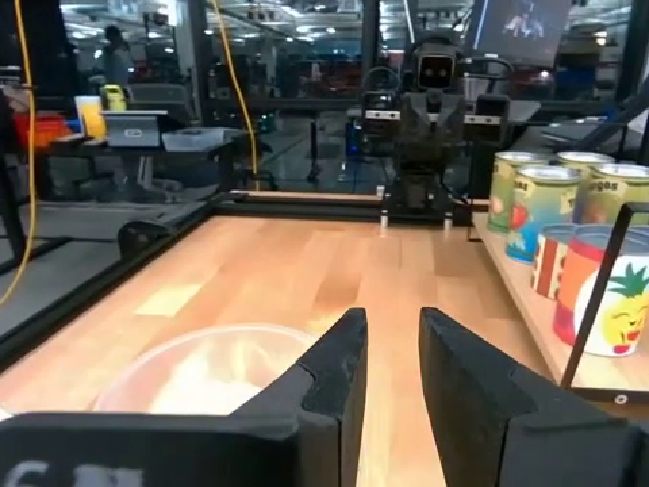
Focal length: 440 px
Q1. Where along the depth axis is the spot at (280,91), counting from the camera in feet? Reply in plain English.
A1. Seen from the camera, the spot at (280,91) lies at a depth of 11.6 feet.

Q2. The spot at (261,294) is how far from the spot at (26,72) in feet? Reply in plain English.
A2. distance from the spot at (26,72) to the spot at (261,294) is roughly 7.3 feet

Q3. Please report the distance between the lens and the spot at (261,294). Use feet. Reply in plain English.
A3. The distance between the lens and the spot at (261,294) is 1.7 feet.

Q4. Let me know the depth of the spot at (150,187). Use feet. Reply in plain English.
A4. Seen from the camera, the spot at (150,187) lies at a depth of 10.0 feet.

